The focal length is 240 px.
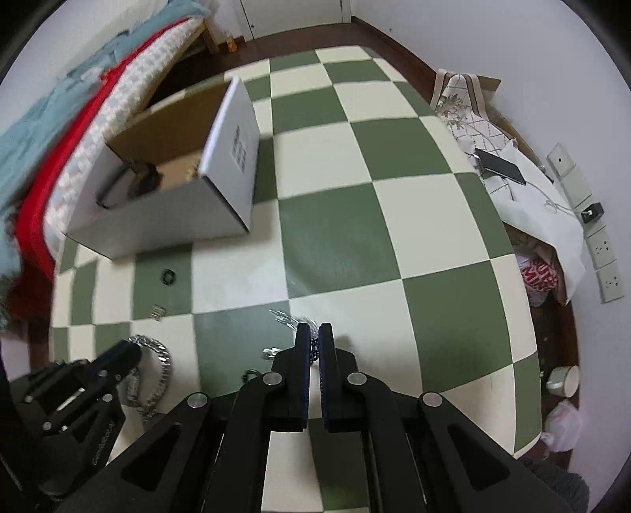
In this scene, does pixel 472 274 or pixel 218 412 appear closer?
pixel 218 412

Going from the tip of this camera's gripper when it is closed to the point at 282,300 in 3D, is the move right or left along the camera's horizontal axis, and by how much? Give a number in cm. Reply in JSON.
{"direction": "left", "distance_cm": 2.2}

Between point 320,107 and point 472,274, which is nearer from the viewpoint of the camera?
point 472,274

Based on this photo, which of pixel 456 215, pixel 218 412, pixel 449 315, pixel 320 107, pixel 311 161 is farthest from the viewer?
pixel 320 107

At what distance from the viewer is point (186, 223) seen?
0.501ft

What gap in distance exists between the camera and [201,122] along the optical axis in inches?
7.37

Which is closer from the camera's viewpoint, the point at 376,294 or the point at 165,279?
the point at 376,294

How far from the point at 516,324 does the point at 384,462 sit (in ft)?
0.521

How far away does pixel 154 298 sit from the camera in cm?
17.2

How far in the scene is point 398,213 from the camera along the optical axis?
0.167 m

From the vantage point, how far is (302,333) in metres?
0.107

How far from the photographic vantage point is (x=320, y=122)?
0.207m

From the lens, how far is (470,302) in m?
0.140

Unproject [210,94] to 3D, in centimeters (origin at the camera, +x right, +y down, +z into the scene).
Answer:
(-9.2, -15.2, 16.0)

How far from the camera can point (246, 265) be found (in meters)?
0.169

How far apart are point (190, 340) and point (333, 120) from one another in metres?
0.232

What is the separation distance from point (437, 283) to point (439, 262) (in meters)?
0.015

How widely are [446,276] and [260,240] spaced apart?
13.4 centimetres

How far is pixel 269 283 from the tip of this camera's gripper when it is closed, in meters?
0.053

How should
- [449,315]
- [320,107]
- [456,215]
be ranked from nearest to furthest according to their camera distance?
[449,315]
[456,215]
[320,107]

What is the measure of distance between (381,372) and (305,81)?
320 mm

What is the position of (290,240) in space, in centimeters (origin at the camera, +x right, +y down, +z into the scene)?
(-1.7, -1.9, 17.1)

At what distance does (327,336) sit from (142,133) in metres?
0.261

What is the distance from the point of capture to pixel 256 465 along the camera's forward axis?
0.040 m

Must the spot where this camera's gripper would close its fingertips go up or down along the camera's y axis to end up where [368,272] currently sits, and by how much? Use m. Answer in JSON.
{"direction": "up", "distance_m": 0.033}

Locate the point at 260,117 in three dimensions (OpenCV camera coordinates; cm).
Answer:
(-5.8, -16.3, 22.3)

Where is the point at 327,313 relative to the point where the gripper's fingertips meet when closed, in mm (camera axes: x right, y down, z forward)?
(8, -8, 23)
